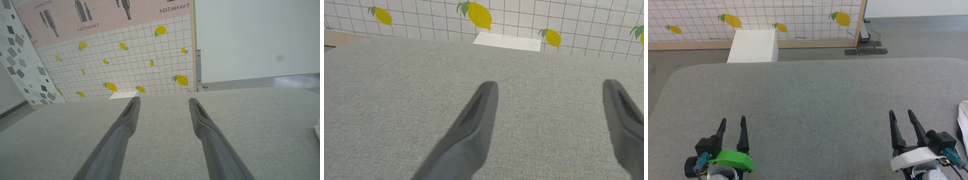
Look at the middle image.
distance from camera to point x=551, y=44: 93 centimetres
camera depth of point x=378, y=148: 27 centimetres
point x=355, y=86 camera distance: 36 centimetres
estimated 3D distance, point x=606, y=70 to point x=411, y=144: 27 centimetres
distance camera to point x=606, y=69: 37 centimetres
point x=606, y=70 depth: 37 centimetres
point x=382, y=100 observed depth: 33 centimetres
